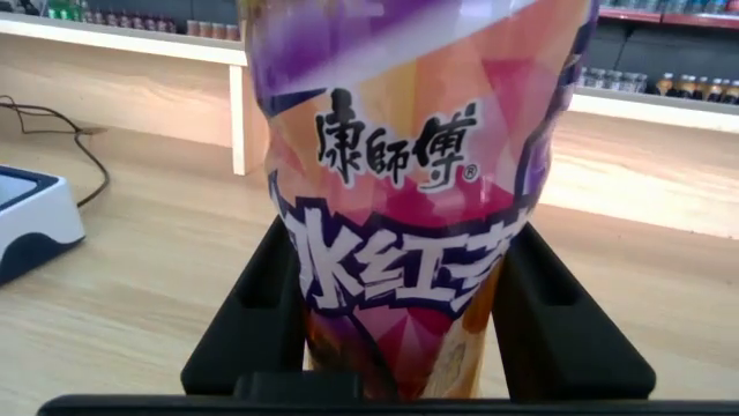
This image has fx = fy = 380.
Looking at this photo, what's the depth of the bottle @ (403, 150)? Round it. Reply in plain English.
Roughly 6 cm.
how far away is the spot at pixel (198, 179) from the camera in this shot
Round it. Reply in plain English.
I'd estimate 54 cm.
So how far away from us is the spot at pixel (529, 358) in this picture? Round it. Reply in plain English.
Somewhere near 8 cm.
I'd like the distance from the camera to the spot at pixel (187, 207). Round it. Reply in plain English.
Depth: 47 cm.
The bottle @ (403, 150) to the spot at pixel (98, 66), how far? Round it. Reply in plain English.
Somewhere around 80 cm.
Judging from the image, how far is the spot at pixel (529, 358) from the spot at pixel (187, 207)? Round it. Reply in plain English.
~47 cm
